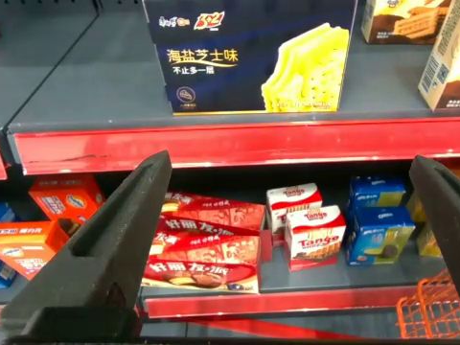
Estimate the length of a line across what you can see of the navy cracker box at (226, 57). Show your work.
True span ≈ 16.5 cm
Endpoints: (158, 57), (346, 57)
Span in pixels = 346 - 158 = 188 px
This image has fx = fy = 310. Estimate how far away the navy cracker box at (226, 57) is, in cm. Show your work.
Depth = focal length × true span / span in pixels = 310 × 16.5 / 188 = 27.2 cm
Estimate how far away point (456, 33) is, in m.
0.274
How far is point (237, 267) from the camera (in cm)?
53.0
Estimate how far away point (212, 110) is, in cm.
31.0
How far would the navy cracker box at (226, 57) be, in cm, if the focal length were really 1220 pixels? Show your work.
Depth = focal length × true span / span in pixels = 1220 × 16.5 / 188 = 107.1 cm
